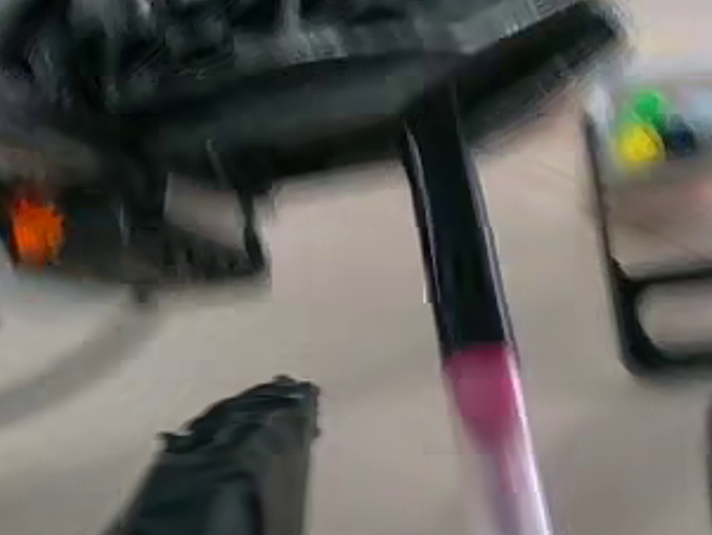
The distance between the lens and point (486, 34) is 114 mm.
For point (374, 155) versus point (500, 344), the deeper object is point (374, 155).
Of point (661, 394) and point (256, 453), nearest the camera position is point (256, 453).
